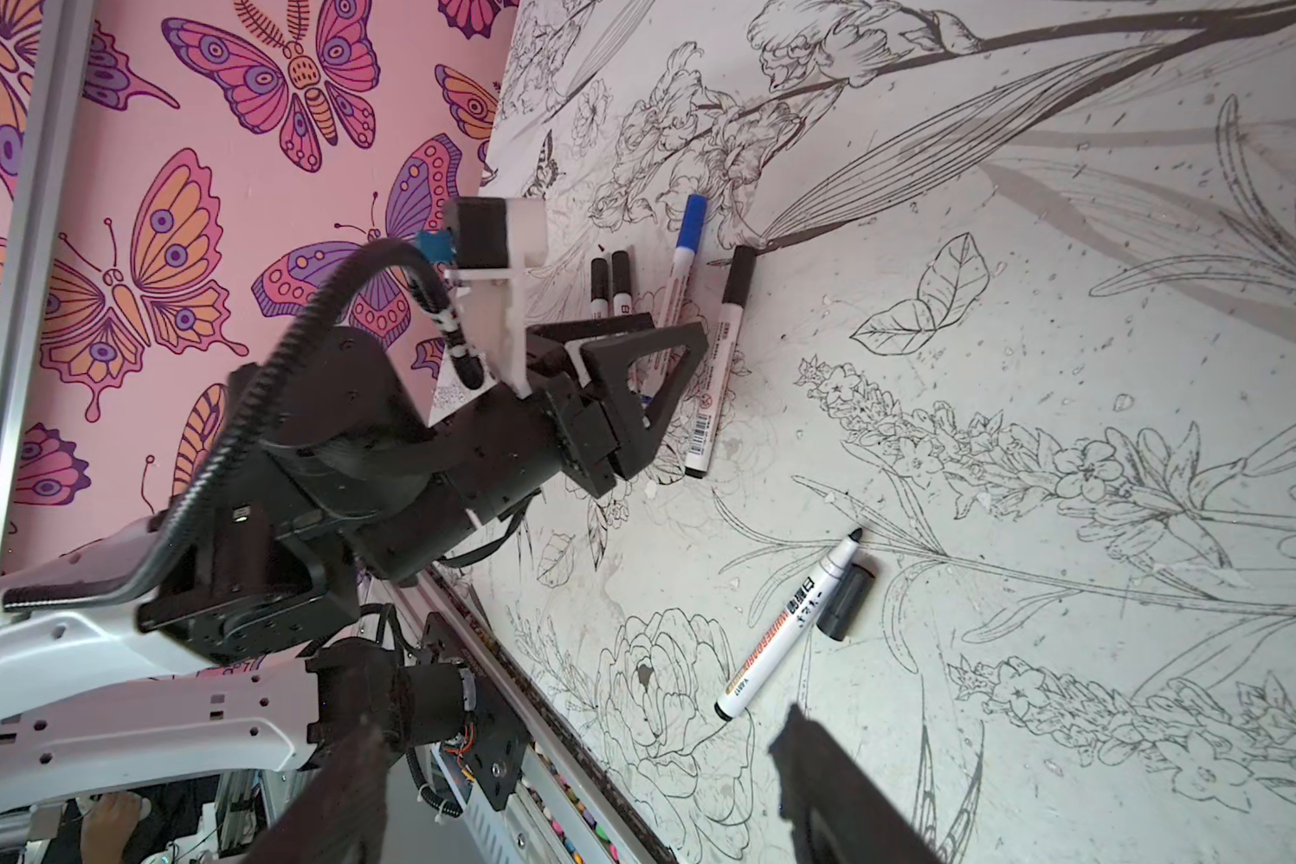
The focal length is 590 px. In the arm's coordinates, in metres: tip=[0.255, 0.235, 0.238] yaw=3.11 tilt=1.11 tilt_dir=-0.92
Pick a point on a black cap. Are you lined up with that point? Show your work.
Black cap: pixel (744, 255)
Where the gripper would land if it went straight down: (1029, 673)
Gap right in the image ≈ -0.100 m
Gap up in the image ≈ 0.219 m
Image right, in the arm's axes = (cos(yaw), sin(yaw)) = (cos(3.11), sin(3.11)) = (-1.000, 0.032)
Image up, in the arm's axes = (-sin(yaw), cos(yaw)) = (-0.032, -1.000)
Move = gap right · image right + gap up · image up = -0.100 · (-1.000, 0.032) + 0.219 · (-0.032, -1.000) = (0.093, -0.222) m
Target = tip + move = (0.255, 0.235) + (0.093, -0.222) = (0.348, 0.013) m
Length of the move = √(0.093² + (-0.222)²) = 0.241 m
Lined up (within 0.02 m)? 0.241 ≥ 0.02, so no
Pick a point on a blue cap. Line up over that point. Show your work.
Blue cap: pixel (698, 202)
Where the gripper would land if it went straight down: (1029, 673)
Gap right in the image ≈ -0.131 m
Gap up in the image ≈ 0.271 m
Image right, in the arm's axes = (cos(yaw), sin(yaw)) = (cos(3.11), sin(3.11)) = (-1.000, 0.032)
Image up, in the arm's axes = (-sin(yaw), cos(yaw)) = (-0.032, -1.000)
Move = gap right · image right + gap up · image up = -0.131 · (-1.000, 0.032) + 0.271 · (-0.032, -1.000) = (0.122, -0.275) m
Target = tip + move = (0.255, 0.235) + (0.122, -0.275) = (0.377, -0.040) m
Length of the move = √(0.122² + (-0.275)²) = 0.301 m
Lined up before the move (within 0.02 m)? 0.301 ≥ 0.02, so no
